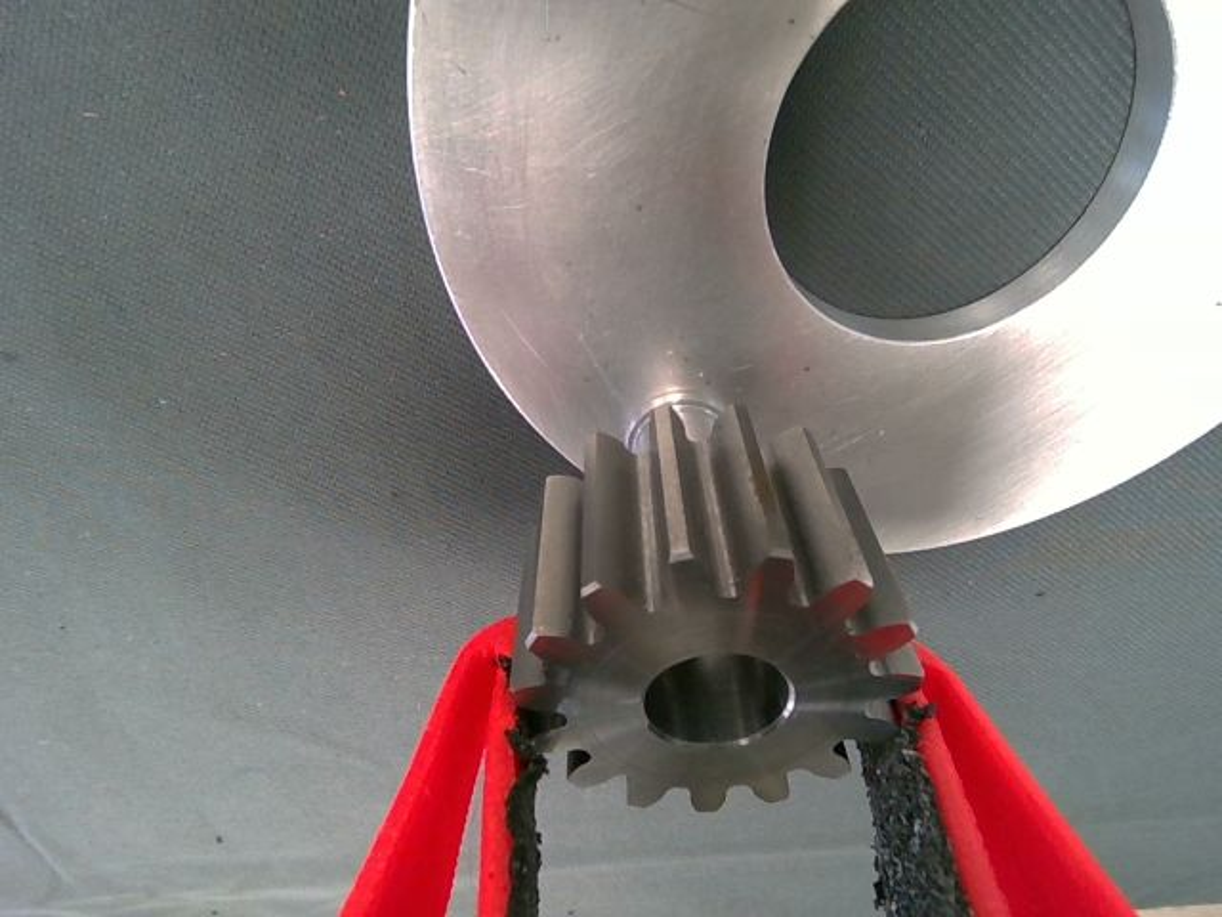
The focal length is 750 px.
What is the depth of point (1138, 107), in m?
0.09
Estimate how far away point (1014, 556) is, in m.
0.14
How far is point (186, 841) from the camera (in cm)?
19.3
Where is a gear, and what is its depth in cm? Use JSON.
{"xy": [715, 629], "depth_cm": 6.9}
